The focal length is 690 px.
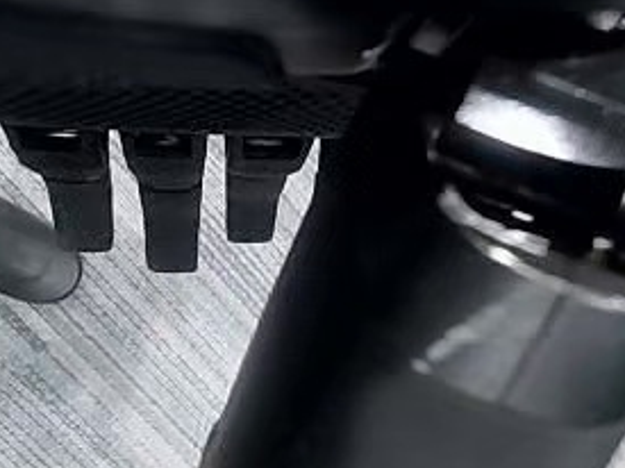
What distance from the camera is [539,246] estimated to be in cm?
6.6

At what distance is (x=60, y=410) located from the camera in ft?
1.815

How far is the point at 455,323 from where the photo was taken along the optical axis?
0.065m

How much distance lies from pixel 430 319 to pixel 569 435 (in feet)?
0.059

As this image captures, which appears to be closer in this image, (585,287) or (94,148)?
(585,287)

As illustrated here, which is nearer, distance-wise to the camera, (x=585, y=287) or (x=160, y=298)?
(x=585, y=287)

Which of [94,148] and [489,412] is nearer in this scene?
[489,412]

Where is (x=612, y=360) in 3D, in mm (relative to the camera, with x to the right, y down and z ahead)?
(28, 12, 66)

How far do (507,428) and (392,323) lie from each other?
1.5cm

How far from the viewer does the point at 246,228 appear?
0.168m

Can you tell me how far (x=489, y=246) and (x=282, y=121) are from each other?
0.033 meters

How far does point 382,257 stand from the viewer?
6.8cm

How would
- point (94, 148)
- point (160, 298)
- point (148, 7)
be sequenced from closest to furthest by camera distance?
point (148, 7)
point (94, 148)
point (160, 298)

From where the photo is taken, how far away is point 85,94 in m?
0.076

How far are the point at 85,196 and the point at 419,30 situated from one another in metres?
0.090

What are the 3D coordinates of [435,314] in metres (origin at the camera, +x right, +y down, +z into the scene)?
(0.011, 0.008, 0.065)

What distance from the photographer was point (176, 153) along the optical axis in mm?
120

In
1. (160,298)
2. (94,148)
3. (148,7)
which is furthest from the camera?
(160,298)

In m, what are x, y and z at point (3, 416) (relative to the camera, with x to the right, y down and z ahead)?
(-0.250, 0.148, 0.536)

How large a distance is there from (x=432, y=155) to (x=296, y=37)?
0.056 ft

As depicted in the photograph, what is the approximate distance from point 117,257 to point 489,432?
521mm

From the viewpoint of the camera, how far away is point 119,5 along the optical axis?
0.059m

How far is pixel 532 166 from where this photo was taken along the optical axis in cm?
6.8
